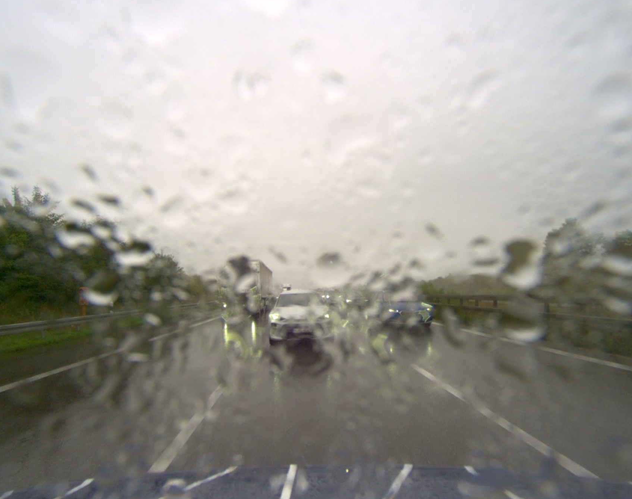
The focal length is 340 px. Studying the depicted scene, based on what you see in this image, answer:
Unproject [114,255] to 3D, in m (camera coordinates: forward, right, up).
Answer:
(23.69, -14.55, -0.51)

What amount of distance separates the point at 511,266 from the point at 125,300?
6397 cm

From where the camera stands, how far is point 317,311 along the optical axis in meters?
9.87

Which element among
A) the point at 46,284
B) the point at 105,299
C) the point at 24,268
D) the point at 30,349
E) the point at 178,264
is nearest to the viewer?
the point at 30,349

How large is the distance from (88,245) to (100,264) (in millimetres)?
1383

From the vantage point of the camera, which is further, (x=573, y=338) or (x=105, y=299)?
(x=105, y=299)

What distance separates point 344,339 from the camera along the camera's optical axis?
10.9m

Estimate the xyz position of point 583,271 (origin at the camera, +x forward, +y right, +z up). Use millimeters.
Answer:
(45983, 34037, -3108)

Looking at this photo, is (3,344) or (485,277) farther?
(485,277)

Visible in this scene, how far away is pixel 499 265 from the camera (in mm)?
72502

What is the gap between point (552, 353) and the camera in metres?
9.07

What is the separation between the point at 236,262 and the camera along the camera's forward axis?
25311 mm

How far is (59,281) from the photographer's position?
17265 mm

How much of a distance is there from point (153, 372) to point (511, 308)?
1276cm

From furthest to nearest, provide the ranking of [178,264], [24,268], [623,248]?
[623,248], [178,264], [24,268]

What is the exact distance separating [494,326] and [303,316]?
7.03 meters

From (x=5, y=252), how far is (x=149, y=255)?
2098 cm

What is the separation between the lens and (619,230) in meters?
69.6

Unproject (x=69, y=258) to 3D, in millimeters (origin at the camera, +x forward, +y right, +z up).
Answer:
(19269, -14621, -564)

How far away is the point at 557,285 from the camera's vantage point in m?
46.1

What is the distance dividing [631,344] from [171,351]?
36.5 ft

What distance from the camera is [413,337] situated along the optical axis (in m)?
12.5

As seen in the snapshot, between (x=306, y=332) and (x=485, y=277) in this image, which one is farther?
(x=485, y=277)
